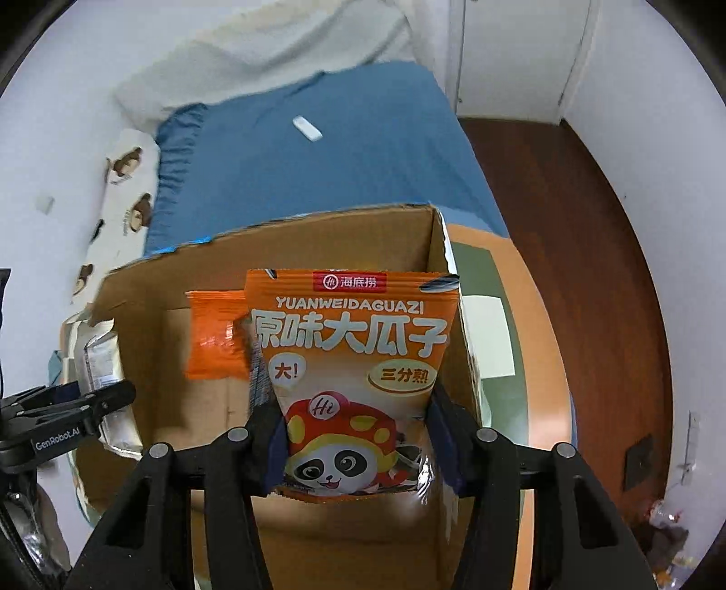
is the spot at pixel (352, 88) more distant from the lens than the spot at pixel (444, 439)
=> yes
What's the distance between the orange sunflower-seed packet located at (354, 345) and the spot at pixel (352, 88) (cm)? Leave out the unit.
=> 118.8
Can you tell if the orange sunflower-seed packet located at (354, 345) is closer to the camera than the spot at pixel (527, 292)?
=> yes
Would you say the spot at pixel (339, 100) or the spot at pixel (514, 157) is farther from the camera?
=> spot at pixel (514, 157)
